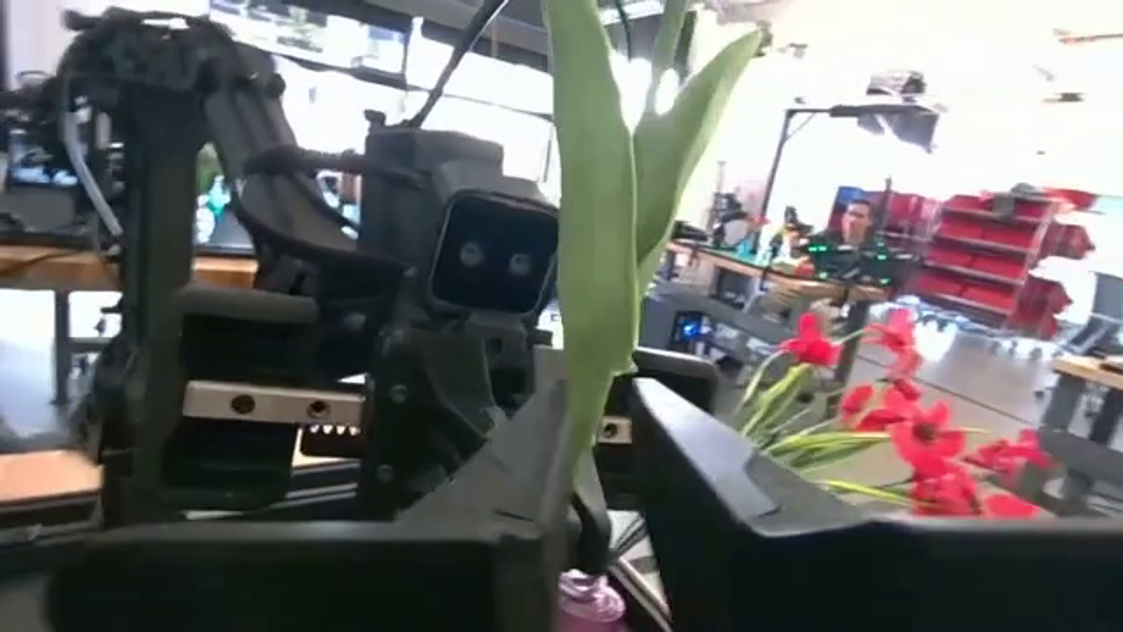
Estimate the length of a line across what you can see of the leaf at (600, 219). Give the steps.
Physical span ≈ 1.3 cm
Opposite edges: (560, 222), (633, 218)
Span in pixels = √((633 − 560)² + (222 − 218)²) = 73 px
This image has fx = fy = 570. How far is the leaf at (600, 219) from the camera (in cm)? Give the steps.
Depth = focal length × physical span / span in pixels = 570 × 1.3 / 73 = 10.2 cm
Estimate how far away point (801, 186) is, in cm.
439.6
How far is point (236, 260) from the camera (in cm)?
135.8
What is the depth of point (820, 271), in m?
3.180
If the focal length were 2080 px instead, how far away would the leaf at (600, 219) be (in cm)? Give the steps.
Depth = focal length × physical span / span in pixels = 2080 × 1.3 / 73 = 37.0 cm
